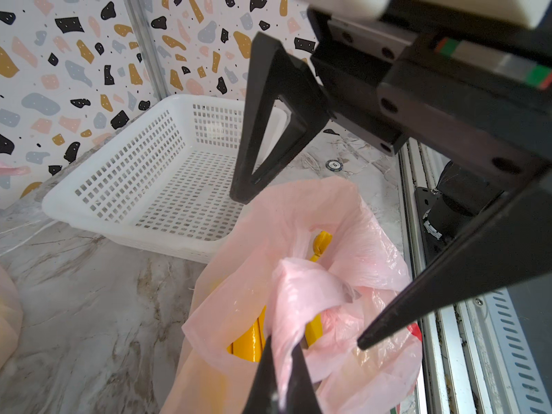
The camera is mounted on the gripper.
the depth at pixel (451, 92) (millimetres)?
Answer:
approx. 71 mm
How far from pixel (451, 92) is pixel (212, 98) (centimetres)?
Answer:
approx. 50.9 cm
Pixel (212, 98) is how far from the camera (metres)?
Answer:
approx. 0.508 m
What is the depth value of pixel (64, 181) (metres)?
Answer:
approx. 0.328 m
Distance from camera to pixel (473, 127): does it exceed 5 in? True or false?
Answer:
false
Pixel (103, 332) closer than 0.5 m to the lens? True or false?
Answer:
true
